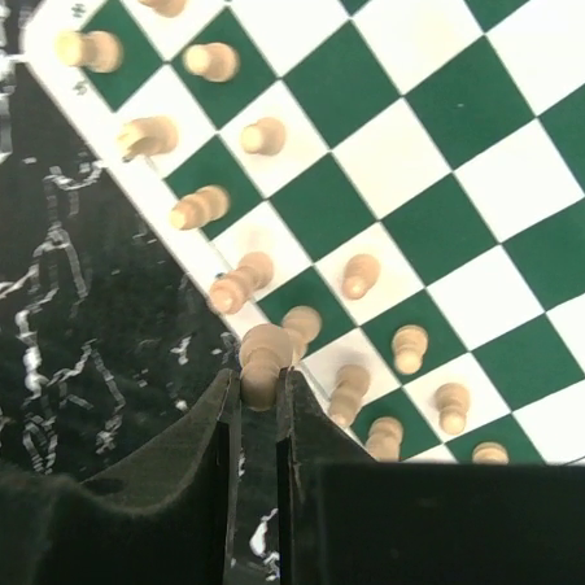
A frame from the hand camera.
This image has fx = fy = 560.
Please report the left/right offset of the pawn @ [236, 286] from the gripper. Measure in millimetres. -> 13 millimetres to the left.
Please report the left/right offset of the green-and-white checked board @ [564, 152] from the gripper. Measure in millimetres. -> 118 millimetres to the right.
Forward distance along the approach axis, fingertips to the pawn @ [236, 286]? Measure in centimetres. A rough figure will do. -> 8 centimetres.
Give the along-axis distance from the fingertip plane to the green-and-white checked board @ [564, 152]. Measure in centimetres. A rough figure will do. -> 11 centimetres.
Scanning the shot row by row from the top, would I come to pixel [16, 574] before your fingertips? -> No.
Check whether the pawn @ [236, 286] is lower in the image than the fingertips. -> No.
